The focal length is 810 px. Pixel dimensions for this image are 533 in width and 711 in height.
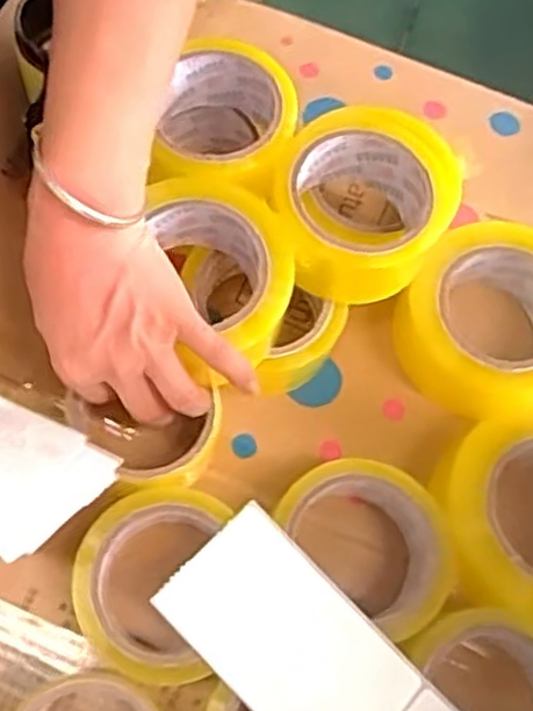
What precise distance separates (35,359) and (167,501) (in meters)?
0.155

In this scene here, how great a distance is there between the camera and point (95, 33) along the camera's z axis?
349 mm

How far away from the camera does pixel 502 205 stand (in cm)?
59.9

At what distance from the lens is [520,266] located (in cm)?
55.5

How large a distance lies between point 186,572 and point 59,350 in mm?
140

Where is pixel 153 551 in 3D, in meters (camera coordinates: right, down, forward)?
(-0.070, 0.121, 0.501)

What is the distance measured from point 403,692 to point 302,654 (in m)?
0.055

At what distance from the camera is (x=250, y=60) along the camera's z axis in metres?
0.513

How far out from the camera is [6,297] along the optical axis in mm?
553

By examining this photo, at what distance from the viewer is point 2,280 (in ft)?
1.827

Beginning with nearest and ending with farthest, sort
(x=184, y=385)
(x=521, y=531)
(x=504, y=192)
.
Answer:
1. (x=184, y=385)
2. (x=521, y=531)
3. (x=504, y=192)

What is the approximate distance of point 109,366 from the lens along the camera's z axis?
414mm

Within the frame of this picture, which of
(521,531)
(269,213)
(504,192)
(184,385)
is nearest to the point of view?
(184,385)

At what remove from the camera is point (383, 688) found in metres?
0.430

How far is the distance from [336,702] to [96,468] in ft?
0.571

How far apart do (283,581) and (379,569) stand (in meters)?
0.088

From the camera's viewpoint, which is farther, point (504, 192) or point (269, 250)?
point (504, 192)

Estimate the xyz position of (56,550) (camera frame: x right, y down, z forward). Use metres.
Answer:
(-0.130, 0.120, 0.494)

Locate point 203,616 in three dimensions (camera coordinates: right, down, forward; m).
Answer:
(-0.034, 0.139, 0.435)

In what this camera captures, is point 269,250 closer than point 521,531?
Yes

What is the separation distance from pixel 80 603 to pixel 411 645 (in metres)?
0.190

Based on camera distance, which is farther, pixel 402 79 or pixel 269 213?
pixel 402 79

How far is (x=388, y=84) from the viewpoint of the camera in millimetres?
643
